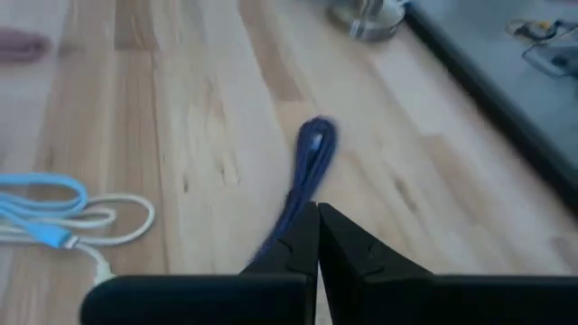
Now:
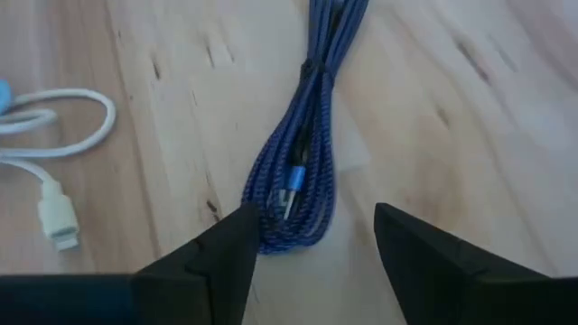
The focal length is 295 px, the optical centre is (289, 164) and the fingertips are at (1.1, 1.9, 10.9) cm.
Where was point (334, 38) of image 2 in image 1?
[309, 176]
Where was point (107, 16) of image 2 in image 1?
[156, 143]
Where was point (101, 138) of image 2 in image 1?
[142, 233]
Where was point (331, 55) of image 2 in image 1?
[307, 187]
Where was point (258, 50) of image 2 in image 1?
[257, 175]
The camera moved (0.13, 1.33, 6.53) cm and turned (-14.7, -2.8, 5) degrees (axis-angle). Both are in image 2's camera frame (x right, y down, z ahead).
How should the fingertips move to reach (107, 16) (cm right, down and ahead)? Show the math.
Same point in image 1: (156, 143)
Lens distortion: small
Without the rotation = (156, 143) rotated by (14.7, 2.8, -5) degrees = (163, 77)
Shift in y = 77 - 16 = 61 px
Pixels from centre = 77 - 164 = -87 px
Depth = (focal length · move down - pixels from centre · move ahead) / shift = (295 · 1.33 - (-87) · 6.53) / 61 = (392.35 - (-568.11)) / 61 = 960.46 / 61 = 15.7 cm
Right of the camera ≈ -9.8 cm
Down from the camera ≈ -8.0 cm
Offset = (right, down, depth) - fingertips = (-9.8, -8.0, 15.7) - (1.1, 1.9, 10.9) = (-10.9, -9.9, 4.8) cm
Between the fingers? no
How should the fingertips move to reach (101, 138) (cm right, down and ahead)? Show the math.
Same point in image 1: (142, 233)
Lens distortion: small
Without the rotation = (142, 233) rotated by (14.7, 2.8, -5) degrees = (167, 167)
Shift in x = 167 - 101 = 66 px
Pixels from centre = 167 - 289 = -122 px
Depth = (focal length · move right - pixels from centre · move ahead) / shift = (295 · 0.13 - (-122) · 6.53) / 66 = (38.35 - (-796.66)) / 66 = 835.01 / 66 = 12.7 cm
Right of the camera = (x - centre x) · depth / focal length = (101 - 289) · 12.7 / 295 = -8.1 cm
Down from the camera = (y - centre y) · depth / focal length = (138 - 164) · 12.7 / 295 = -1.1 cm
Offset = (right, down, depth) - fingertips = (-8.1, -1.1, 12.7) - (1.1, 1.9, 10.9) = (-9.2, -3.0, 1.8) cm
Between the fingers? no
